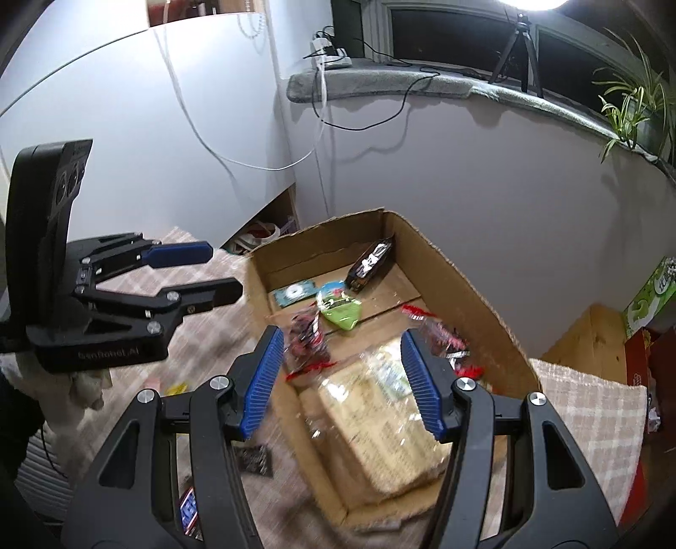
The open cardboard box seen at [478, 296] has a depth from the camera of 19.3 cm.
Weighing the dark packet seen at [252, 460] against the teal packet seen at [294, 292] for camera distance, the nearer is the dark packet.
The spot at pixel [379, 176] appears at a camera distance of 60.8 cm.
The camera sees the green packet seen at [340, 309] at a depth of 24.0 cm.
